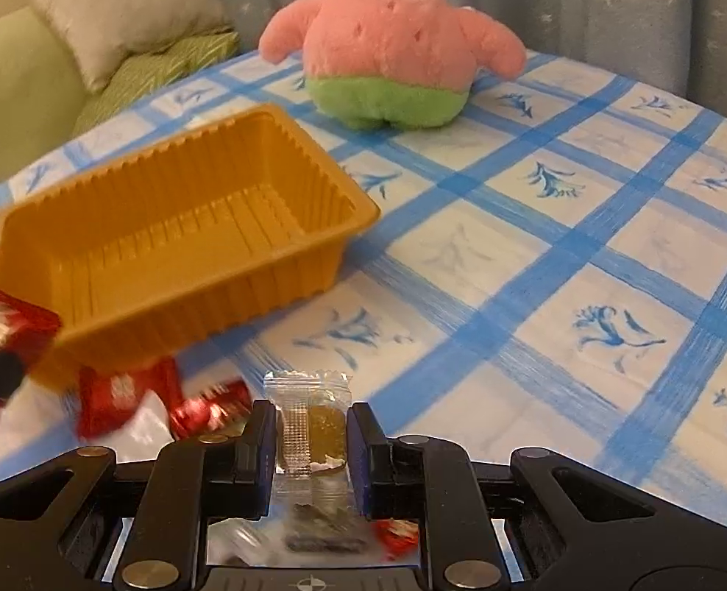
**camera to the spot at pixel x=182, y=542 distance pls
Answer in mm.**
63

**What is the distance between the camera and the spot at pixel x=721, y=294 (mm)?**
322

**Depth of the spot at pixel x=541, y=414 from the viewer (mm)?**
286

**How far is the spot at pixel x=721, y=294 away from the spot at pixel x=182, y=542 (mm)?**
376

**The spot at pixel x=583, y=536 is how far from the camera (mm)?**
65

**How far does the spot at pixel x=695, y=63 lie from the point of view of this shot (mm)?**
554

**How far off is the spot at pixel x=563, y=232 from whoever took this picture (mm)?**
389

